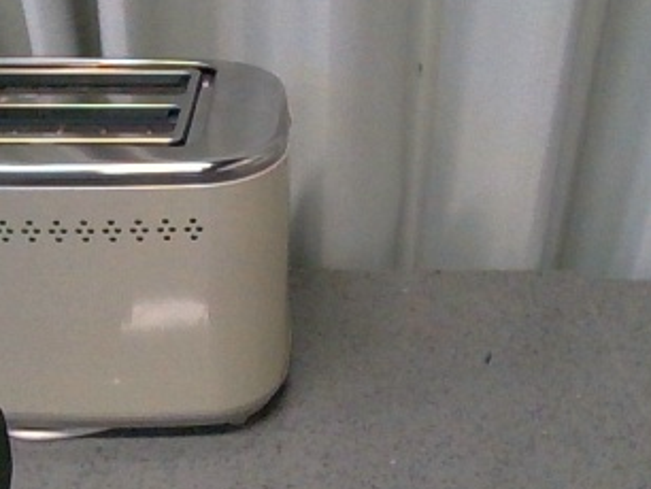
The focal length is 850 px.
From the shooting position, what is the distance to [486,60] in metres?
0.611

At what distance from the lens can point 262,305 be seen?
1.531 feet

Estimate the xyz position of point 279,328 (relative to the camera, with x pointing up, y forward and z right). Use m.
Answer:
(-0.049, 0.495, -0.027)

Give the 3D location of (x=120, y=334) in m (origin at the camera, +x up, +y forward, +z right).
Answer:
(-0.048, 0.448, -0.110)

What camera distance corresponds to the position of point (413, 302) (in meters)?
0.635

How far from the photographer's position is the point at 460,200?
2.225 feet

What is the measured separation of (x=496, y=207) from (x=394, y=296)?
0.353ft

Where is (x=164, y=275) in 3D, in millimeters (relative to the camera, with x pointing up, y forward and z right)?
(-16, 430, -83)

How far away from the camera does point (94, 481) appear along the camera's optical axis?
0.466 meters

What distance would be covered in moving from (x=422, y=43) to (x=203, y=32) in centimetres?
16.3

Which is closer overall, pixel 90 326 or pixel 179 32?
pixel 90 326

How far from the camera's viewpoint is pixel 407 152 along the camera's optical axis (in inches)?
26.57

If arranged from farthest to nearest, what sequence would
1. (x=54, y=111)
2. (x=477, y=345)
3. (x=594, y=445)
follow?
(x=477, y=345)
(x=594, y=445)
(x=54, y=111)

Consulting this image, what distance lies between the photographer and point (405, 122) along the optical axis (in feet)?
2.171

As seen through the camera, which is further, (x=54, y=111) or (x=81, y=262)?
(x=54, y=111)

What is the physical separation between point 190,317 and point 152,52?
243 millimetres

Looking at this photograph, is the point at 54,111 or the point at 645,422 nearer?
the point at 54,111

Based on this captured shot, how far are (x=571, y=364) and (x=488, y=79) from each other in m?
0.208

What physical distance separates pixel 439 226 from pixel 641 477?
27.3cm

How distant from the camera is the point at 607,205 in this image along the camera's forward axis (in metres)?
0.689

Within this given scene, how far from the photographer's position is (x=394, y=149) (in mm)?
668

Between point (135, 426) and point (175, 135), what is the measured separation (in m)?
0.177

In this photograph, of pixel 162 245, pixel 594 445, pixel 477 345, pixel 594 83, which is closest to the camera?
pixel 162 245
